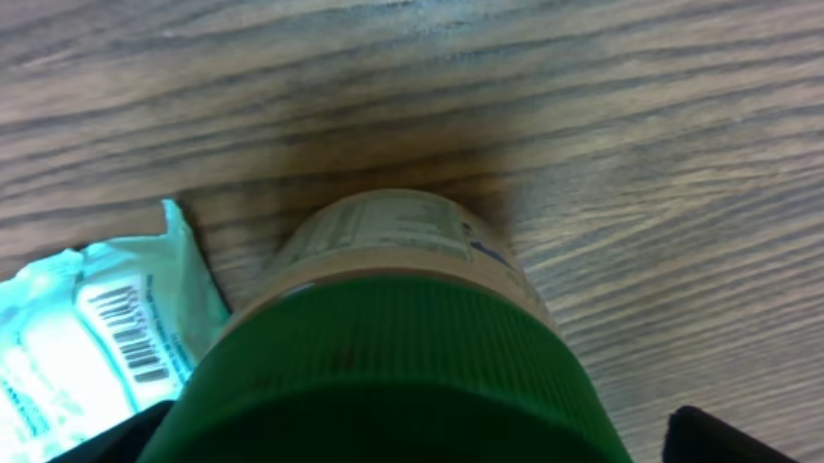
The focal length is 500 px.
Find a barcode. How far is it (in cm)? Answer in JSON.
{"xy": [118, 305], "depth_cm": 11.1}
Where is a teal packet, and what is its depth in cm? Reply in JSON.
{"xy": [79, 343], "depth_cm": 11.3}
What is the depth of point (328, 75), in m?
0.115
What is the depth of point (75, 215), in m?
0.122
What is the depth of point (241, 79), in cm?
11.4
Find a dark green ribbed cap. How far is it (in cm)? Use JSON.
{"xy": [387, 405], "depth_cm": 5.3}
